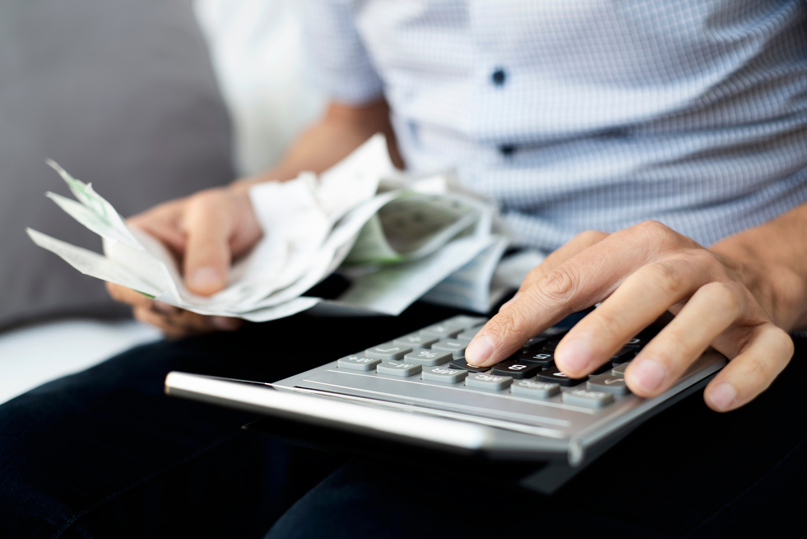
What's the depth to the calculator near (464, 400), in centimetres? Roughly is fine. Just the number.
26
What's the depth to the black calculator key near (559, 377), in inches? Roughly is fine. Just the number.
10
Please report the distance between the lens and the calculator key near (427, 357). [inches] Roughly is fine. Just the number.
12
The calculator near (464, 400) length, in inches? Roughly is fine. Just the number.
7
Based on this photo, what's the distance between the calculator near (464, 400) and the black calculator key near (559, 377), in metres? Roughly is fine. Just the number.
0.03
